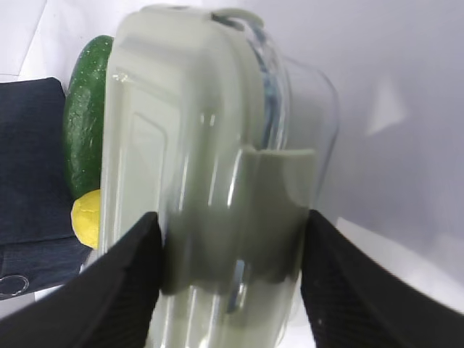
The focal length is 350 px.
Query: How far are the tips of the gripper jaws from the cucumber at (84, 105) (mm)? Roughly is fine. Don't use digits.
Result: Two hundred six millimetres
